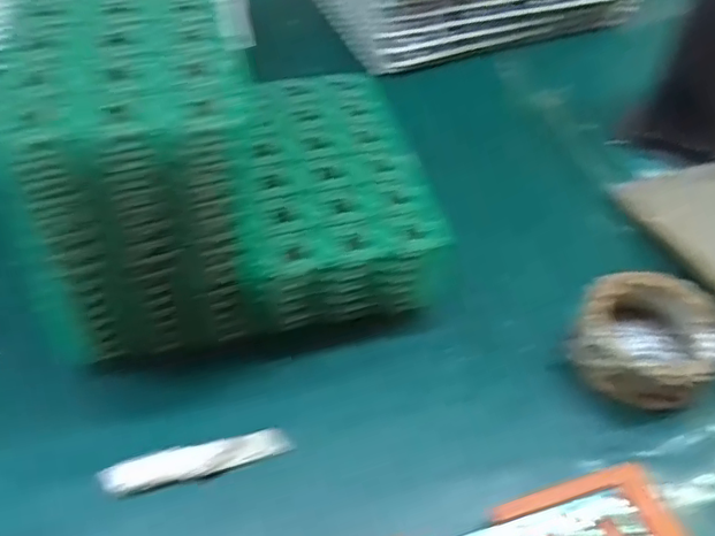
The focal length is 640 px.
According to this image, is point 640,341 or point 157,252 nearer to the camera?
point 157,252

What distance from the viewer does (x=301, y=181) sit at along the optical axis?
437mm

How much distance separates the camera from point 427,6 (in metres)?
0.617

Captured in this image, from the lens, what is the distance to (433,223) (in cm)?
41.8

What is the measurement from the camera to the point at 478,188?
0.611 meters

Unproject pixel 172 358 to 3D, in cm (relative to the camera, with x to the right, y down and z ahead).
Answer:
(-13.6, 6.6, 46.6)

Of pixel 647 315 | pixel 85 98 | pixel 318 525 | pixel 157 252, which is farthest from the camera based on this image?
pixel 647 315

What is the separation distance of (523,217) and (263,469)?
0.320 m

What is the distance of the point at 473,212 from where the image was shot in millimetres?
604

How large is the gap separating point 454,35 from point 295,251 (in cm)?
34.9

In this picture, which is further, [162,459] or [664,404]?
[664,404]

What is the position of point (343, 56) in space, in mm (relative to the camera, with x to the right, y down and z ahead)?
(-15, -221, 672)

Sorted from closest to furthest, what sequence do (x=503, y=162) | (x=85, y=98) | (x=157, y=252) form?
(x=85, y=98), (x=157, y=252), (x=503, y=162)

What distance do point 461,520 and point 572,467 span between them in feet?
0.243

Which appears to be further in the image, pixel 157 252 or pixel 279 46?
pixel 279 46

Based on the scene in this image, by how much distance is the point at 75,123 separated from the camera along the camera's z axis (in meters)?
0.289

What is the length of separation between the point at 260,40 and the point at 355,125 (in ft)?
0.759

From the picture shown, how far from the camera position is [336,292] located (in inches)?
16.50

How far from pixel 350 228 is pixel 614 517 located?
224 mm

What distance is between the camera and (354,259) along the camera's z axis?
0.402 metres

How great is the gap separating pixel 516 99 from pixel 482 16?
0.088 metres

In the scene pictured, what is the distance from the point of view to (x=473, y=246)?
23.43 inches

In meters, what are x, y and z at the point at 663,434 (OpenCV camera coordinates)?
(0.192, 0.104, 0.412)
